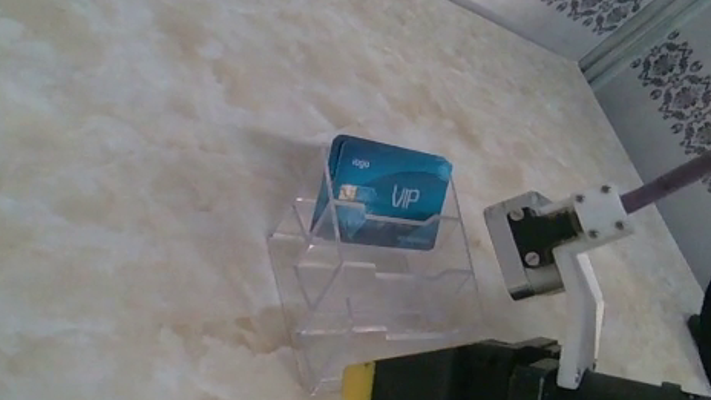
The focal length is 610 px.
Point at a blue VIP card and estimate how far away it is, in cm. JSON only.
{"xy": [388, 189], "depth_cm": 34.5}
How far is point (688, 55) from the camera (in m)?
0.788
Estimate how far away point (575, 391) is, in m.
0.222
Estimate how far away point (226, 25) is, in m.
0.435
